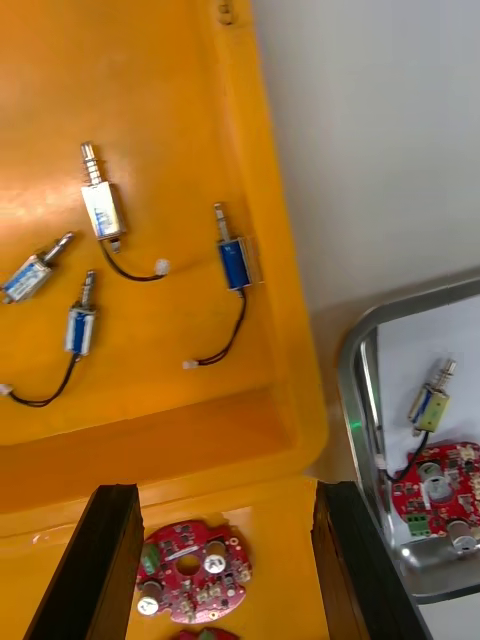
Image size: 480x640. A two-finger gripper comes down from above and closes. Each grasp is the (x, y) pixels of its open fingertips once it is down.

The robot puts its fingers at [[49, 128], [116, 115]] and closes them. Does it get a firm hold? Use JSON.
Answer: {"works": false, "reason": "misses"}

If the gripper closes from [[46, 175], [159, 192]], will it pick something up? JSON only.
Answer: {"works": true}

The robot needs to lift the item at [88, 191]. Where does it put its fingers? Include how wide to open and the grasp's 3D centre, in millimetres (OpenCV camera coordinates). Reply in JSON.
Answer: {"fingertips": [[71, 199], [134, 185]], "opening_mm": 37, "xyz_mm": [-74, -68, 225]}

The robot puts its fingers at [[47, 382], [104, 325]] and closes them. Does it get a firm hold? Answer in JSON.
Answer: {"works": false, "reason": "slips"}

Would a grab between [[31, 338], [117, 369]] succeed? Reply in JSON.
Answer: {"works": true}

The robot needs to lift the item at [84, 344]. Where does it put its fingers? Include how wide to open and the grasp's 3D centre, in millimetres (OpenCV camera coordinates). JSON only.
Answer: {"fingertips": [[48, 335], [102, 360]], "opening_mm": 37, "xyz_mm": [-100, 24, 253]}

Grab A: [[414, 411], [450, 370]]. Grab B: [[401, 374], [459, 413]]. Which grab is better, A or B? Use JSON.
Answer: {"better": "B", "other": "too_narrow"}

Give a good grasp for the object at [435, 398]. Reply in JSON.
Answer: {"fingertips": [[412, 381], [451, 402]]}

